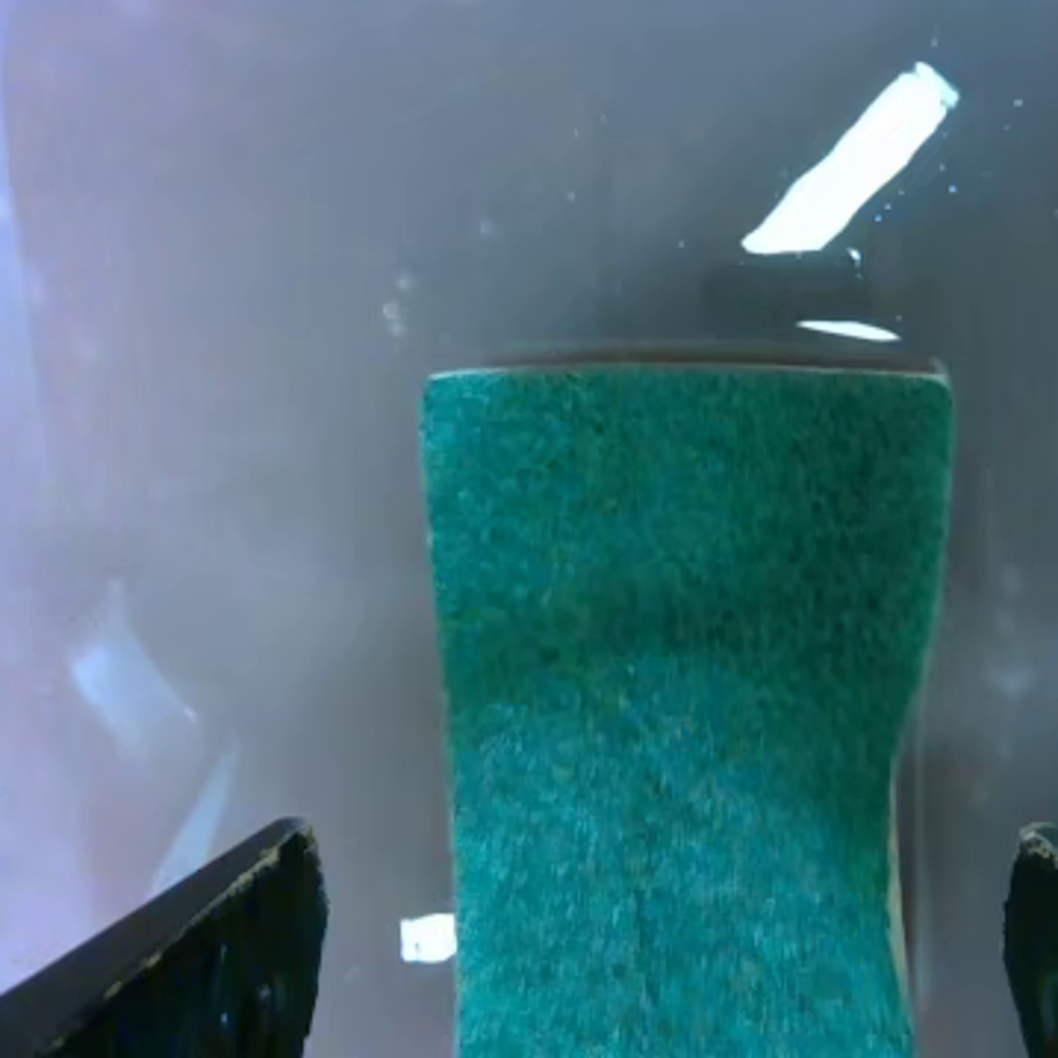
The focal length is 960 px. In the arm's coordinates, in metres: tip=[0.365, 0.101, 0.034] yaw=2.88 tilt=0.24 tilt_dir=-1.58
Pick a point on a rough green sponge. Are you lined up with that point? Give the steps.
Rough green sponge: at (685, 514)
Where the gripper would land: (668, 797)
Gap right in the picture: about 0.002 m
Gap up in the picture: about 0.034 m
Picture right, in the arm's axes = (cos(yaw), sin(yaw)) = (cos(2.88), sin(2.88)) = (-0.966, 0.259)
Picture up, in the arm's axes = (-sin(yaw), cos(yaw)) = (-0.259, -0.966)
Move = gap right * picture right + gap up * picture up = 0.002 * (-0.966, 0.259) + 0.034 * (-0.259, -0.966) = (-0.011, -0.032) m
New position = tip + move = (0.365, 0.101) + (-0.011, -0.032) = (0.354, 0.069) m
Length of the move = sqrt((-0.011)^2 + (-0.032)^2) = 0.034 m
Lined up (within 0.02 m)? 0.034 >= 0.02, so no
